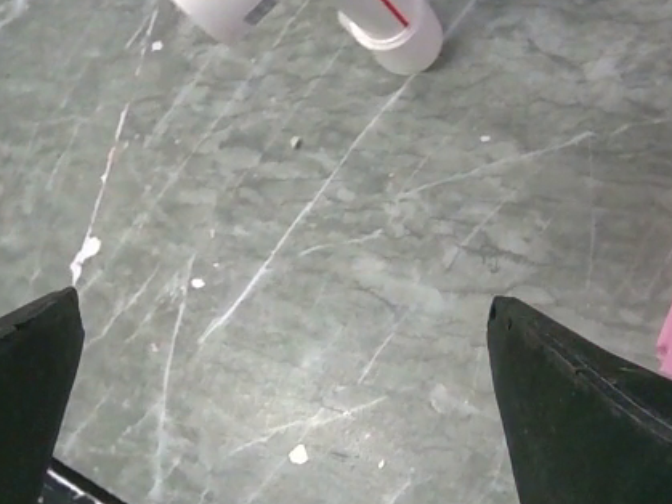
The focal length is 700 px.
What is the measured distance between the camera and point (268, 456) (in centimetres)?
36.5

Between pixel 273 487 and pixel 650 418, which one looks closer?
pixel 650 418

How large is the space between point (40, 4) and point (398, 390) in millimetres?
334

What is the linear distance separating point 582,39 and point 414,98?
81 mm

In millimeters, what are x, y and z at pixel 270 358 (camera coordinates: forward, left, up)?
(367, 35, -56)

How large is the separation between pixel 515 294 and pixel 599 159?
2.75 inches

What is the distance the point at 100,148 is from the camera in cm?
41.5

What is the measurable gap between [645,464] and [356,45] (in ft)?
0.99

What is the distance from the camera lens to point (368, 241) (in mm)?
348

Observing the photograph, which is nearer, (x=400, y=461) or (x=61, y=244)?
(x=400, y=461)

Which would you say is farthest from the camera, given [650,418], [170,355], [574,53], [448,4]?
[170,355]

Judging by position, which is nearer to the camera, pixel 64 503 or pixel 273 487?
pixel 273 487

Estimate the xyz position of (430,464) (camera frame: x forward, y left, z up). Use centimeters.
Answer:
(33.3, -4.4, -9.9)

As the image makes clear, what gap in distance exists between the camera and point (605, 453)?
93 mm

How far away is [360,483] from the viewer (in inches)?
13.62

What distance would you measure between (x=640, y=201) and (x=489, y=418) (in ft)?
0.38

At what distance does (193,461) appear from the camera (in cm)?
38.2

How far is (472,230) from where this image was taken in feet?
1.08

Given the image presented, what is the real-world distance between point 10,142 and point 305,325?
24.1 cm

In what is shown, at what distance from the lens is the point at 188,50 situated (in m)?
0.39

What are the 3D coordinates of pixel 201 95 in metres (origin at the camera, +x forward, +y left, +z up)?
(0.389, 0.077, 0.089)

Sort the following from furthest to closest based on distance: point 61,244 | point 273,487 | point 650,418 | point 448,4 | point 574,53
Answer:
point 61,244 > point 273,487 > point 448,4 > point 574,53 > point 650,418

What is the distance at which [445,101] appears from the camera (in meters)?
0.34
